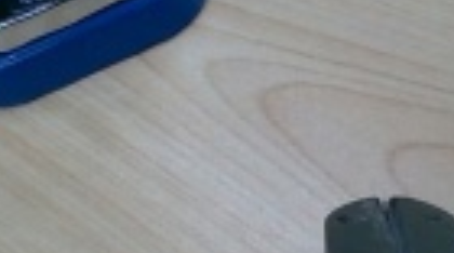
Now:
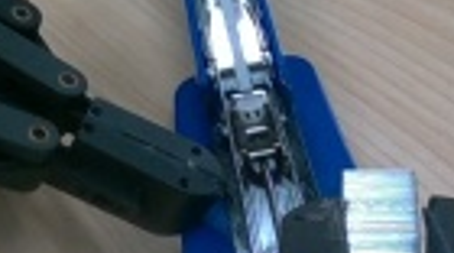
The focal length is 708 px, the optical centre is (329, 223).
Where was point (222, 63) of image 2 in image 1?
out of view
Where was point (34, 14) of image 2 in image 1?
out of view
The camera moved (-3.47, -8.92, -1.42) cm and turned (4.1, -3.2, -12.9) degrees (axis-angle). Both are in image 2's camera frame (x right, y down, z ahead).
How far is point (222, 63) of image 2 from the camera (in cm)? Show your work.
Match in image 1: out of view, so can't triangulate
Depth by eye: about 21.1 cm
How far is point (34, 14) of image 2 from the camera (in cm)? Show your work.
Match in image 1: out of view, so can't triangulate
Depth by eye: about 18.1 cm
